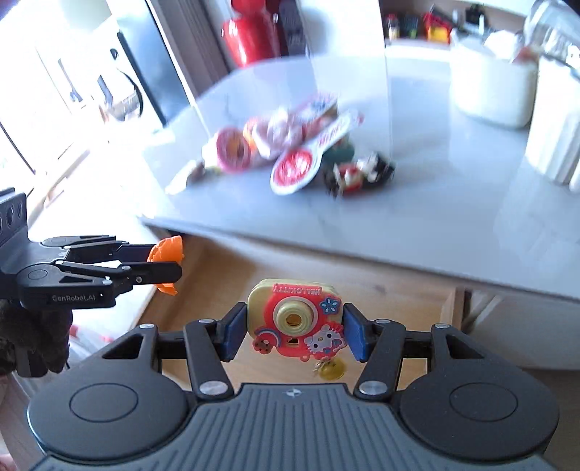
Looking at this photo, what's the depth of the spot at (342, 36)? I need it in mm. Its depth is about 1173 mm.
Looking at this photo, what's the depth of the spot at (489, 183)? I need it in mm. Its depth is about 219 mm.
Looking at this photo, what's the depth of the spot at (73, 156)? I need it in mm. Its depth is about 2021 mm.
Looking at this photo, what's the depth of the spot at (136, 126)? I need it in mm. Its depth is about 1739 mm.
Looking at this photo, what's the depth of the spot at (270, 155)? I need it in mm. Its depth is about 291 mm.
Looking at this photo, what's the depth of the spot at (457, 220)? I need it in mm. Its depth is about 205 mm.
